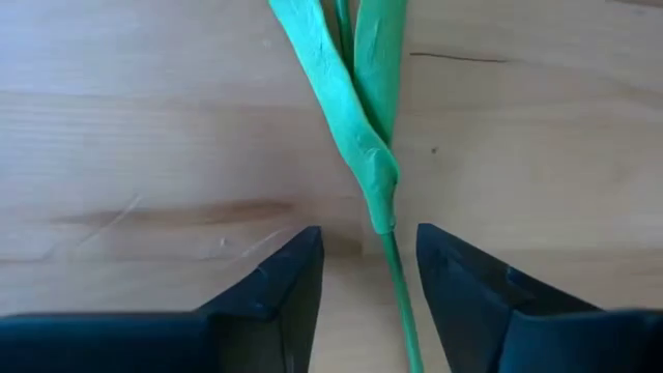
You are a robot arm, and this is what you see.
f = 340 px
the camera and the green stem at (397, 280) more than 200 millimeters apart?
no

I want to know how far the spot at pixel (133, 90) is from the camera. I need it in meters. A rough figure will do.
0.10

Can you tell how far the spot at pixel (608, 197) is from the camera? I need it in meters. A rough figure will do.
0.14

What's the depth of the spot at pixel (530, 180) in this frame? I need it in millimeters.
130

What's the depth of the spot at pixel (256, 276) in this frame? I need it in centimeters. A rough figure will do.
7

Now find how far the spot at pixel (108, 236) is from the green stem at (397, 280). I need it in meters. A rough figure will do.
0.09

